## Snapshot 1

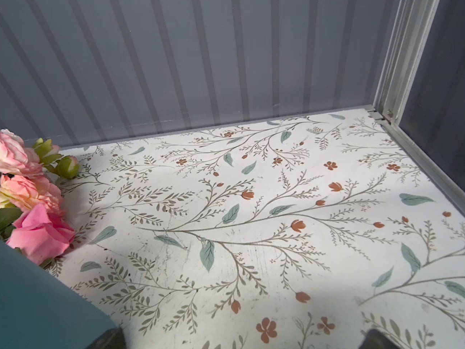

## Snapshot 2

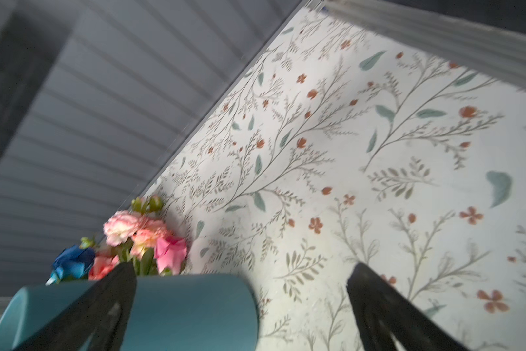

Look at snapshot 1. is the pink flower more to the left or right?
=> left
